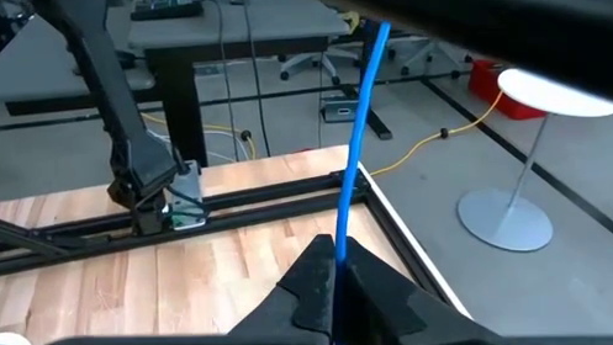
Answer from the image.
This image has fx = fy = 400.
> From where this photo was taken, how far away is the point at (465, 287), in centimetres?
152.8
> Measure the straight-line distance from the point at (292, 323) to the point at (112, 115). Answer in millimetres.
528
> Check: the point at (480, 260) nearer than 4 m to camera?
yes
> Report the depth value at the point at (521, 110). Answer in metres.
2.517
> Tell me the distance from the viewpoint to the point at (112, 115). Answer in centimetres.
51.5
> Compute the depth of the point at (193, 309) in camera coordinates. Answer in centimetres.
53.2
